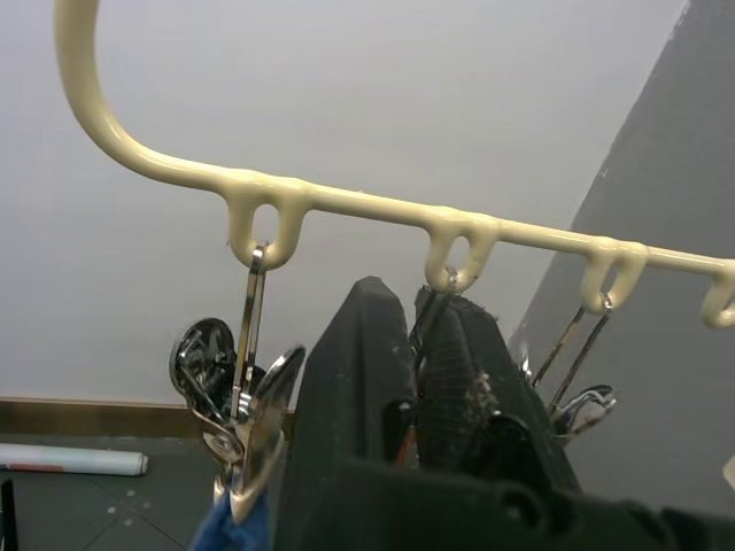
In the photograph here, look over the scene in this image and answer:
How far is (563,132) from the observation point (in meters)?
0.688

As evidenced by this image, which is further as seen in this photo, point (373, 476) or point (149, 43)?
point (149, 43)

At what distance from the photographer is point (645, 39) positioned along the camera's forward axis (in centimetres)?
64.1

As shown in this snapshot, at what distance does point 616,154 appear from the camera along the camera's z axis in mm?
723

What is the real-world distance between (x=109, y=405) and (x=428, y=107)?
749mm

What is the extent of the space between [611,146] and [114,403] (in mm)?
943

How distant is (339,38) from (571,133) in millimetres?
387

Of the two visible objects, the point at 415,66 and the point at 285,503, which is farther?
the point at 415,66

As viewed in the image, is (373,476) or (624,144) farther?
(624,144)

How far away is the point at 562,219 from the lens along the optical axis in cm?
76.5

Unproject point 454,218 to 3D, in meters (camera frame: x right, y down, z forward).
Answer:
(0.022, -0.015, 0.115)

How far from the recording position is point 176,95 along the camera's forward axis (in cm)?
55.3

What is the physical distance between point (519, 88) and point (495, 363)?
671 mm

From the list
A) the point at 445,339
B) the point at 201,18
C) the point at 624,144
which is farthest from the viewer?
the point at 624,144

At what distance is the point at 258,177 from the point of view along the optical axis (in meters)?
0.106

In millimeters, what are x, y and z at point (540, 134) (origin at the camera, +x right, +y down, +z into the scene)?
(266, -223, 685)

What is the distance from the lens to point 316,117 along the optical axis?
0.593 meters

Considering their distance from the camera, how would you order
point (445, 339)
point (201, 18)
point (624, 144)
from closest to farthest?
point (445, 339), point (201, 18), point (624, 144)

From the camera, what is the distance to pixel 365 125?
625 millimetres

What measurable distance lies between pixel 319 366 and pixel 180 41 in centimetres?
58.1

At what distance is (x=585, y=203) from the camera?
2.580 ft

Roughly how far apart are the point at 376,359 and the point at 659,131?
2.564 feet

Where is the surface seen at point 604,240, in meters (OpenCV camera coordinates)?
(0.074, -0.012, 0.138)
